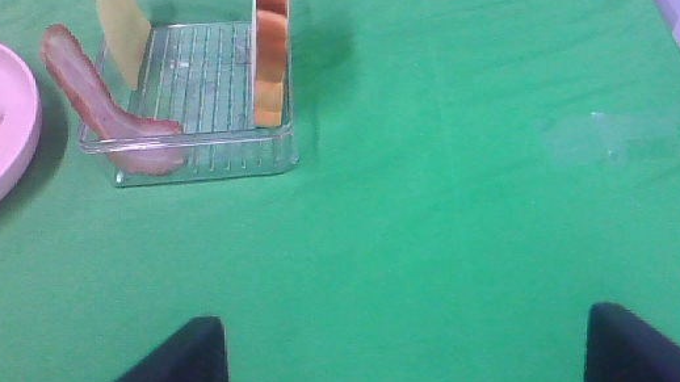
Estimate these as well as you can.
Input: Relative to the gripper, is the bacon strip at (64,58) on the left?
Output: yep
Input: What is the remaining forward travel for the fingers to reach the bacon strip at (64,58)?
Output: roughly 305mm
